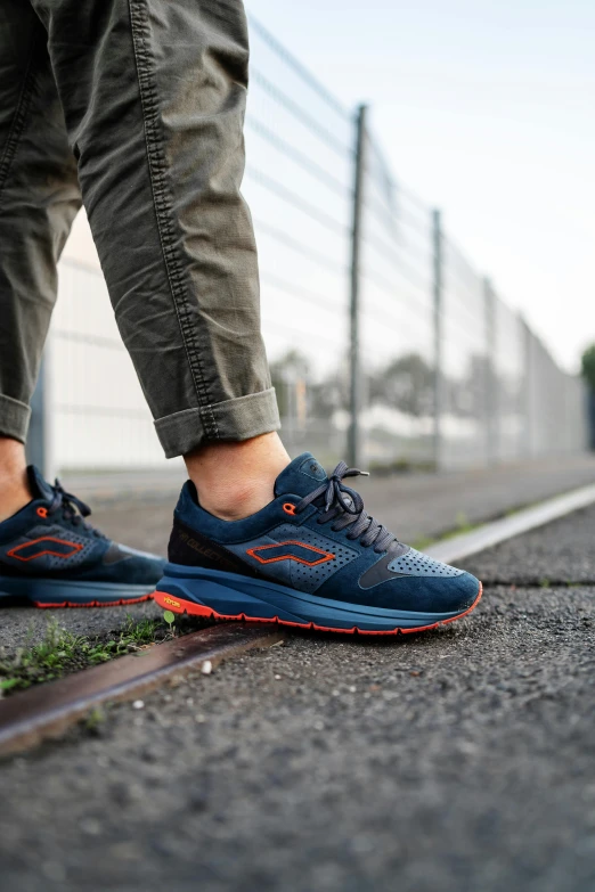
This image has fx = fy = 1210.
1. Could you tell me how far apart the navy suede sneaker at [309, 564] and the shoe midsole at [280, 600] really are? A rough figure will do. Say it as you would aloud.
four centimetres
2. Longest visible extent of the shoe midsole at [280, 600]? A rough figure will do. Say it as you would aloud.
twenty-seven centimetres
3. how big is the navy suede sneaker at [309, 564] lengthwise
A rough figure will do. Say it as you would aloud.
twenty-eight centimetres
4. Looking at this photo, what's the depth of the navy suede sneaker at [309, 564]? A rough figure will do. Say it as you would aloud.
one hundred eight centimetres
5. How much does the sneaker's orange outsole at [308, 625] measure along its longest side? A rough figure will do. Say it as you would aloud.
twenty-nine centimetres
